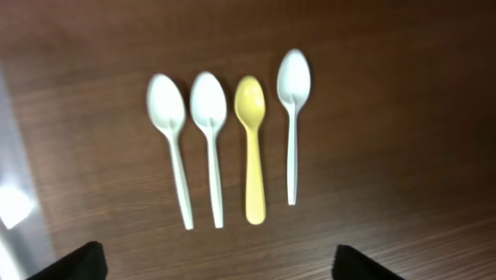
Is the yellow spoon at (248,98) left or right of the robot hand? Right, that's it.
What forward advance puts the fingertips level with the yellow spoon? Looks like 22.8cm.
